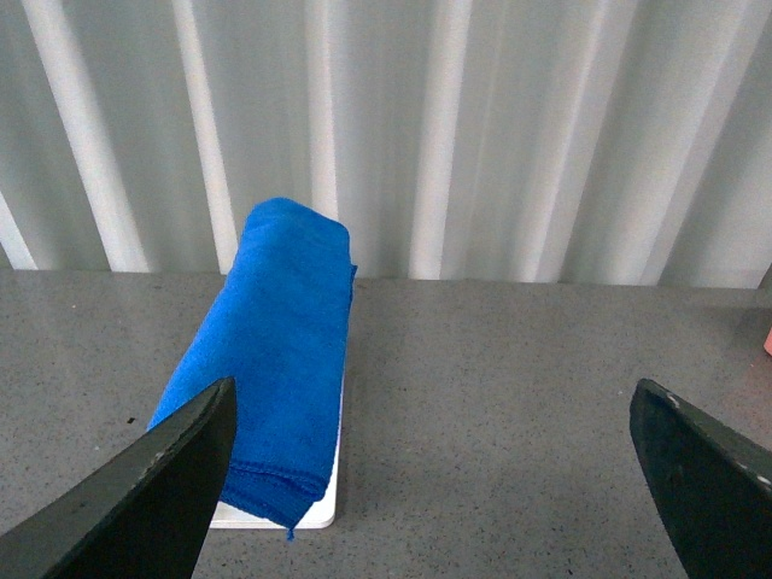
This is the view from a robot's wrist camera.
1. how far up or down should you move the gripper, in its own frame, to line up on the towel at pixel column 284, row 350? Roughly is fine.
For the arm to point straight at the towel at pixel column 284, row 350, its up/down shift in the gripper frame is 5 inches down.
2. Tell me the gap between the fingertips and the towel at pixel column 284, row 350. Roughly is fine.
Straight-line range from the fingertips to the towel: 10 inches.
